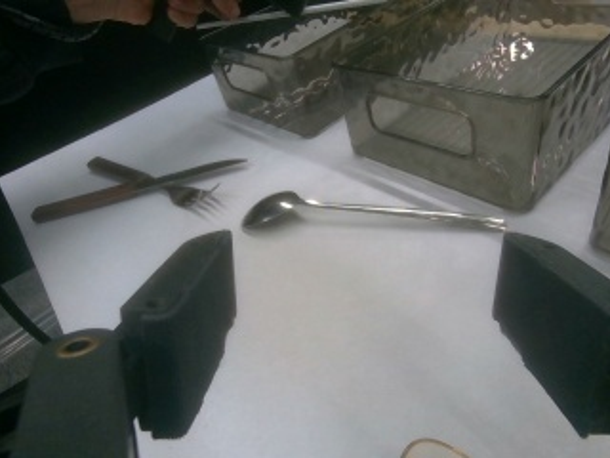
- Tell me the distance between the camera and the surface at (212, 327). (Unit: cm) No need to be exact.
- Somewhere near 9 cm.
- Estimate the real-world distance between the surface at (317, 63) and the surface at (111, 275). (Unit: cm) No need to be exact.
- They're about 23 cm apart.
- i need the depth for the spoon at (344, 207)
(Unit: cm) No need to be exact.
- I'd estimate 29 cm.
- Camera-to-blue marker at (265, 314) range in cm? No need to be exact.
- I can't spot any blue marker.
